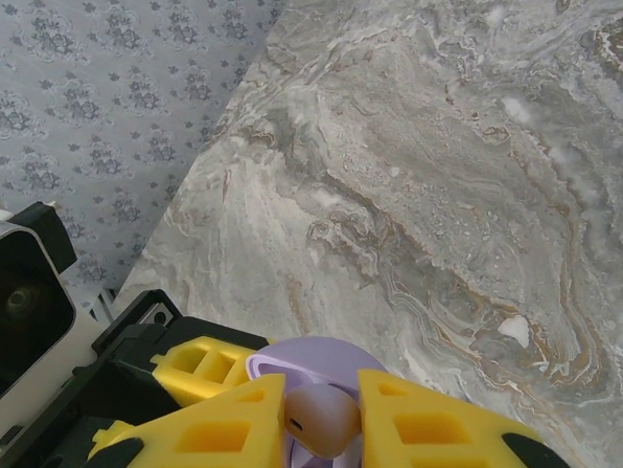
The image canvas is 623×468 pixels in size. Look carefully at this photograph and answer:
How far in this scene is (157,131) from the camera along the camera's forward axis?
653 mm

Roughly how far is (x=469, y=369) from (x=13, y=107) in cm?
61.3

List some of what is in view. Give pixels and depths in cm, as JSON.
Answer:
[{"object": "open case", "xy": [314, 358], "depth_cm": 10.4}]

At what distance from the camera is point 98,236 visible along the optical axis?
65.9 cm

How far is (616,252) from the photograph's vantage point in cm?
25.6

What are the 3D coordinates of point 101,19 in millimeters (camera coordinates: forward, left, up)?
(551, 283, 289)

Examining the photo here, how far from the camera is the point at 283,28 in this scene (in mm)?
616

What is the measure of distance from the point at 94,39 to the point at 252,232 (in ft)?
1.150

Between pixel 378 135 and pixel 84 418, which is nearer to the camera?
pixel 84 418

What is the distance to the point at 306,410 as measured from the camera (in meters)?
0.087

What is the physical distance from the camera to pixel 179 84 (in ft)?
2.116

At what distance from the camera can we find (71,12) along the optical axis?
20.84 inches

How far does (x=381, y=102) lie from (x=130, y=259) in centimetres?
50.7

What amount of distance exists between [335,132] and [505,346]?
0.288 meters

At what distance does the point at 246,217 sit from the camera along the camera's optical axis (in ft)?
1.685

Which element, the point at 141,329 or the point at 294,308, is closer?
the point at 141,329

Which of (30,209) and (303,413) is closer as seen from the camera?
(303,413)

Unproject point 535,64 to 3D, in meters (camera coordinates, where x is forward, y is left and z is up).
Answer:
(0.336, -0.187, 0.141)
